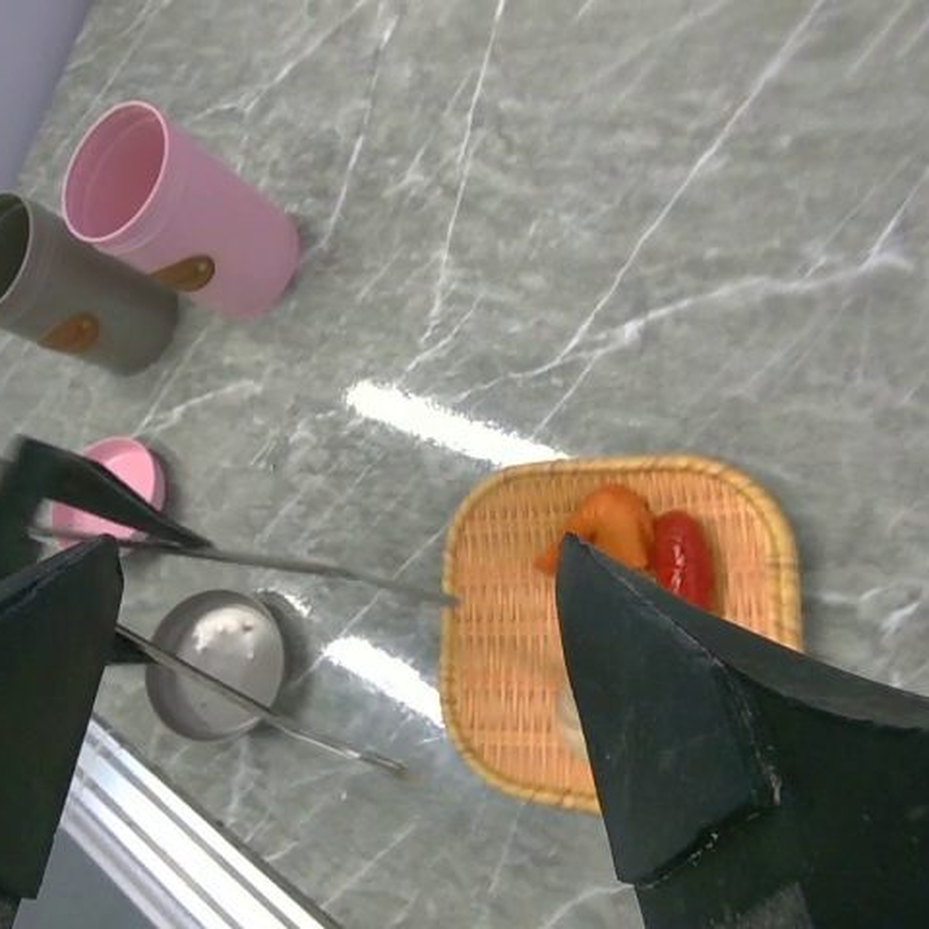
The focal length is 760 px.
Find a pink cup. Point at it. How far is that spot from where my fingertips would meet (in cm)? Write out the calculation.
Where the fingertips would meet: pixel (333, 554), depth ≈ 14.9 cm
Pink cup: pixel (159, 227), depth ≈ 52.4 cm
Ahead = object depth − fingertip depth = 52.4 − 14.9 = 37.5 cm
Right of the fingertips ≈ -13.4 cm
Down from the fingertips ≈ -17.9 cm
Distance = √(ahead² + right² + down²) = √(37.5² + (-13.4)² + (-17.9)²) = 43.7 cm
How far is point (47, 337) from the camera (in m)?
0.617
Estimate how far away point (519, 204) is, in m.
0.543
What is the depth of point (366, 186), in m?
0.615
